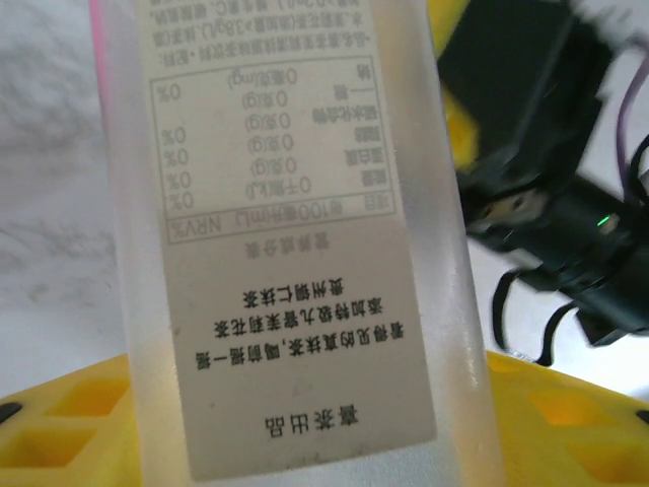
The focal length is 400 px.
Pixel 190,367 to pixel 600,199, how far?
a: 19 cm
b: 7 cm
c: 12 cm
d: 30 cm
a

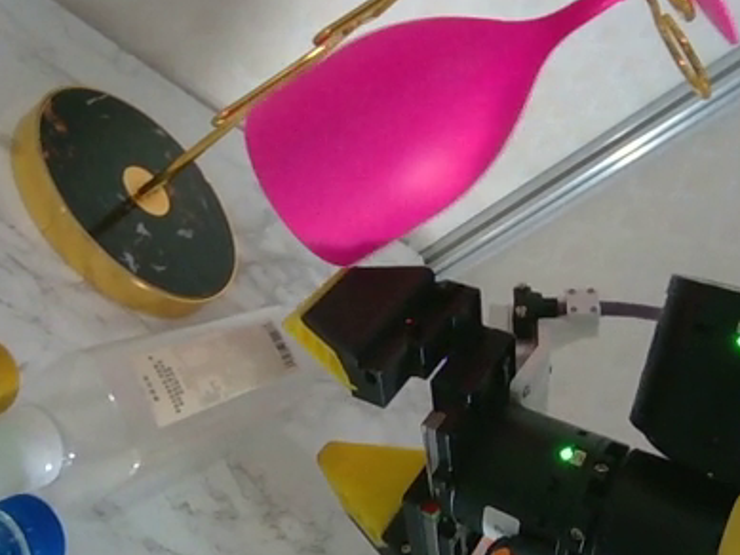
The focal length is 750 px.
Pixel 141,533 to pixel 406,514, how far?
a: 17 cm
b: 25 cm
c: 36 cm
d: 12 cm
d

